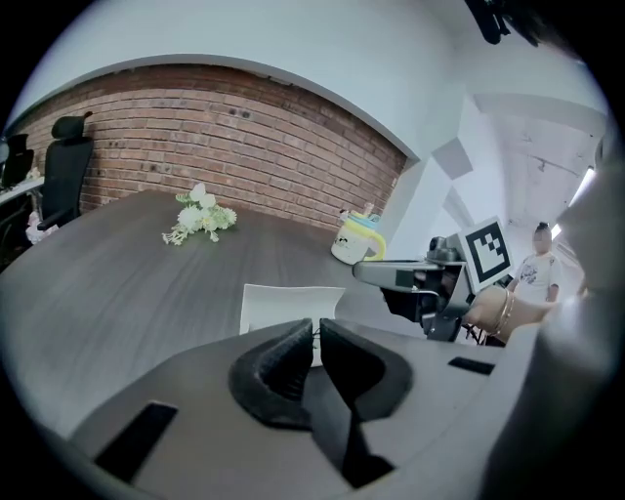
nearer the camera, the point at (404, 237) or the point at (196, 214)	point at (196, 214)
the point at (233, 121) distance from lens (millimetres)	530
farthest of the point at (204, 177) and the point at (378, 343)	point at (204, 177)
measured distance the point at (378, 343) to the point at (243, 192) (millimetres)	843
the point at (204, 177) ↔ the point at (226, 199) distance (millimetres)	165
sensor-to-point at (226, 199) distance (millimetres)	702
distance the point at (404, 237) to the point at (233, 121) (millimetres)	1240
